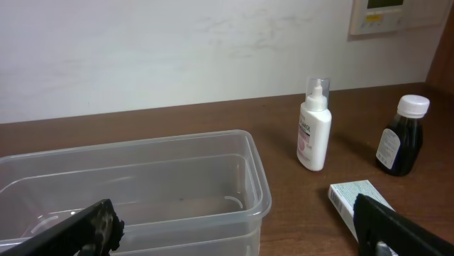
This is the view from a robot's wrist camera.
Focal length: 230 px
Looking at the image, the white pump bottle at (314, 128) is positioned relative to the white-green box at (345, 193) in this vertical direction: up.
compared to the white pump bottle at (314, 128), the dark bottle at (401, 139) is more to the right in this shot.
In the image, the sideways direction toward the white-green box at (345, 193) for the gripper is right.
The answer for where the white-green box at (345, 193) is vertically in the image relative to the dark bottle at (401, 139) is down.
